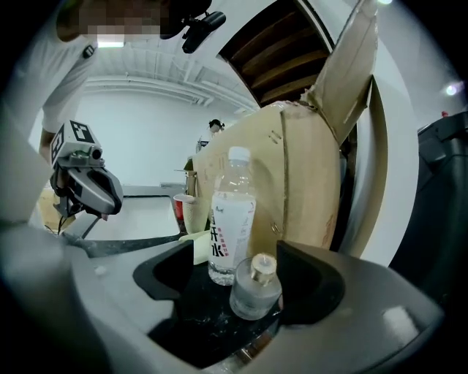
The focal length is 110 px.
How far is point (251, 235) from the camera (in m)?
0.185
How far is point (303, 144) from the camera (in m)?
0.109
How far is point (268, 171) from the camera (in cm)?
14.0
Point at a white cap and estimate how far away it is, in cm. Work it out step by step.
Position in the image: (241, 153)
Opposite edges: (229, 153), (250, 154)
Size in the image = sqrt((250 - 229)^2 + (154 - 153)^2) = 21 px
True size: about 2.8 cm
Distance = focal length * true size / size in the image = 110 * 2.8 / 21 = 14.7 cm
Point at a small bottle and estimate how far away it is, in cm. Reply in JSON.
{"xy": [232, 203], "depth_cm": 12.9}
